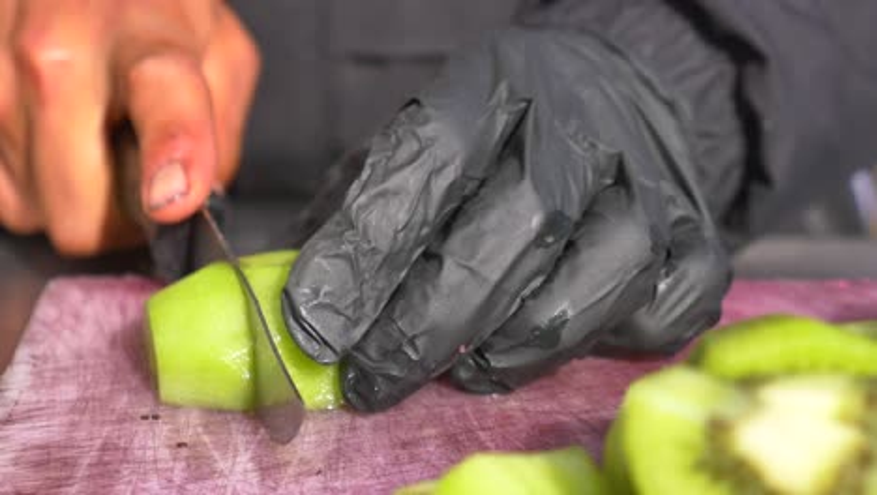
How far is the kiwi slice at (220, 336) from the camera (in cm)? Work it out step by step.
Opposite edges: (152, 368), (337, 368)
True span ≈ 5.3 cm
Span in pixels = 337 - 152 = 185 px
Focal length ≈ 1450 px
Distance from the camera = focal length × true span / span in pixels = 1450 × 5.3 / 185 = 41.5 cm
